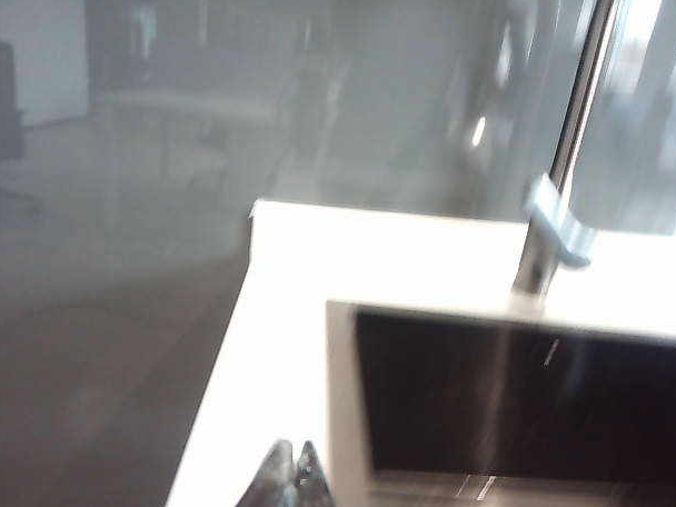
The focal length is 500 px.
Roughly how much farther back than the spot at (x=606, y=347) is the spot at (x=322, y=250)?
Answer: Roughly 0.112m.
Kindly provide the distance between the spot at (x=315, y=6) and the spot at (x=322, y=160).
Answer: Roughly 0.171m.
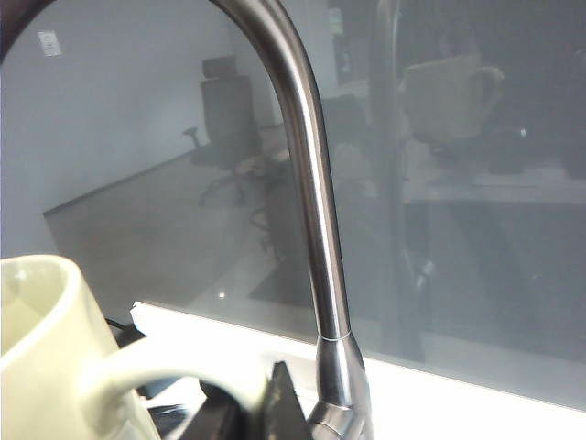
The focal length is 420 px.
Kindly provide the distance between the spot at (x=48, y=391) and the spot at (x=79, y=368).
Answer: Roughly 0.007m.
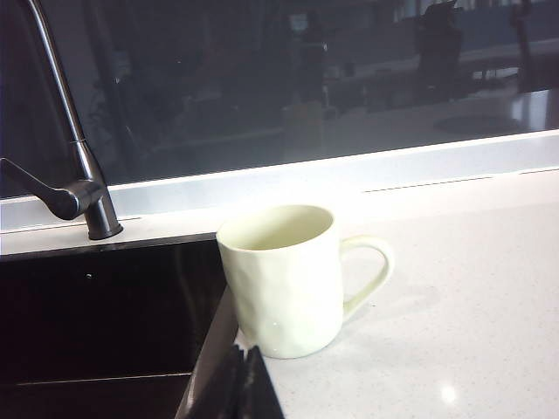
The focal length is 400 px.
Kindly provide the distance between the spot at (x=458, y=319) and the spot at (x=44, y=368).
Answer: Roughly 0.350m.
